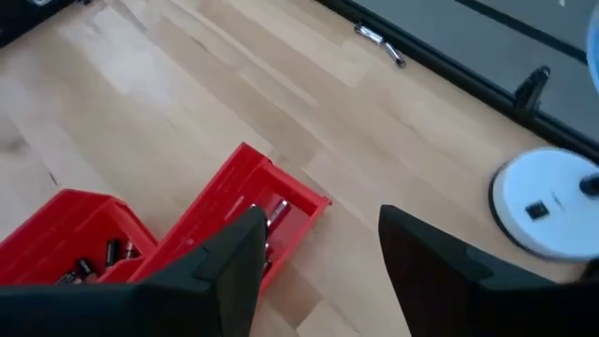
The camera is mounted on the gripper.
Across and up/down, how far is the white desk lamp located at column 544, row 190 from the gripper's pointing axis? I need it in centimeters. right: 26.8 cm; down: 9.0 cm
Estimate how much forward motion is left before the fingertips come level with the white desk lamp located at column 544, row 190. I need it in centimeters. 21.5 cm
